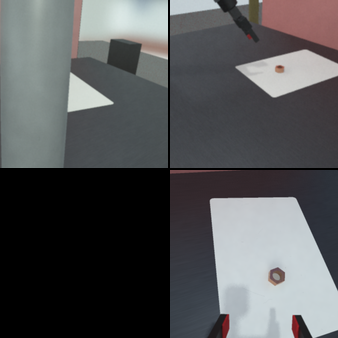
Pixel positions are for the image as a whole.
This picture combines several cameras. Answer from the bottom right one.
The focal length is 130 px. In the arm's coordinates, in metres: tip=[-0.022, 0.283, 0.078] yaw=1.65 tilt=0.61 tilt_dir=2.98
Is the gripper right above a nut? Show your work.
Nut: at (279, 273)
Going straight down, the gripper lands at: (250, 320)
Error right in the image ~ 0.058 m
Error up in the image ~ 0.094 m
Image right, in the arm's axes = (cos(yaw), sin(yaw)) = (cos(1.65), sin(1.65)) = (-0.079, 0.997)
Image up, in the arm's axes = (-sin(yaw), cos(yaw)) = (-0.997, -0.079)
Move = error right * image right + error up * image up = 0.058 * (-0.079, 0.997) + 0.094 * (-0.997, -0.079) = (-0.098, 0.050) m
Target = tip + move = (-0.022, 0.283) + (-0.098, 0.050) = (-0.120, 0.333) m
Distance to move = sqrt((-0.098)**2 + 0.050**2) = 0.110 m
Lined up (within 0.02 m)? 0.110 >= 0.02, so no
